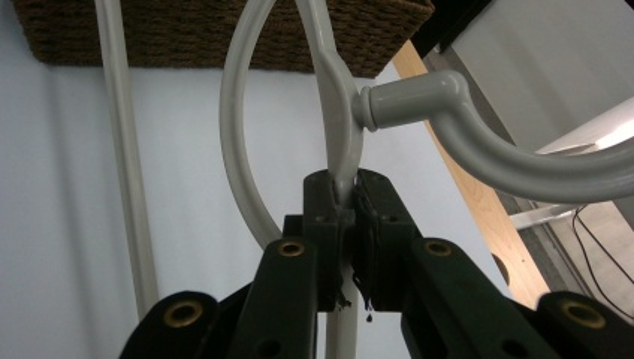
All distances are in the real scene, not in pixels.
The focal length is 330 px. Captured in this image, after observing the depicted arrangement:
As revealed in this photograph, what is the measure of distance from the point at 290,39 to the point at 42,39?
21.2 cm

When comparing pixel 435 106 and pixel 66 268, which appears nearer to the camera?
pixel 435 106

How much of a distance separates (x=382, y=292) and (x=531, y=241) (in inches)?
64.56

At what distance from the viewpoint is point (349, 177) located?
4.18 inches

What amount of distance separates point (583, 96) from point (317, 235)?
1.71 m

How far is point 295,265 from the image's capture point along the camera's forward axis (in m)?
0.07

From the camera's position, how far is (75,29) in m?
0.26

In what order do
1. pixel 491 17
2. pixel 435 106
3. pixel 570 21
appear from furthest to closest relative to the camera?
pixel 491 17 > pixel 570 21 > pixel 435 106

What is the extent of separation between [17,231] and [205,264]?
127mm

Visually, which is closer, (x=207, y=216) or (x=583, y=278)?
(x=207, y=216)

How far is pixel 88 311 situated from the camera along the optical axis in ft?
0.71

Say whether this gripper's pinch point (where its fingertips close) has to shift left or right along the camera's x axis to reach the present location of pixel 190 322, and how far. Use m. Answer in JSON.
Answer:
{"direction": "left", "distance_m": 0.030}

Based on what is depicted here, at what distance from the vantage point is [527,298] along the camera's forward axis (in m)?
0.40

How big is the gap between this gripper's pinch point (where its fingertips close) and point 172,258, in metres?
0.19

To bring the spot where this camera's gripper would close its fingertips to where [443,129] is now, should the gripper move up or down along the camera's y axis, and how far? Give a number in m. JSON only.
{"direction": "up", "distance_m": 0.020}

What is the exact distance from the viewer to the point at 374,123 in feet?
0.31

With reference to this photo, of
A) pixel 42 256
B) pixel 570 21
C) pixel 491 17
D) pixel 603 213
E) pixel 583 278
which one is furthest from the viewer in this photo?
pixel 603 213

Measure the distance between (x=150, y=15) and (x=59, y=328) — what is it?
239mm

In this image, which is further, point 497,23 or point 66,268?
point 497,23

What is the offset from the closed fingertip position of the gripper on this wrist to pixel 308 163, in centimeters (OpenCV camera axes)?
(-1.7, -2.3, 23.1)

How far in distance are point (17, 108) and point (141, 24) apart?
0.12 meters

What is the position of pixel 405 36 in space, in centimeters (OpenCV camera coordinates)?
(10.8, -17.2, 39.0)

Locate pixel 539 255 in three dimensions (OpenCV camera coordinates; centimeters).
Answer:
(96.1, 32.8, 139.3)

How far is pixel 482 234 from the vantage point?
1.390 feet

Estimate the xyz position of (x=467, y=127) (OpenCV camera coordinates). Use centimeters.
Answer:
(4.1, -1.4, 8.7)

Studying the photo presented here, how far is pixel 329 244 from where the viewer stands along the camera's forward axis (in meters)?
0.08

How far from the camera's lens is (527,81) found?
1490 mm
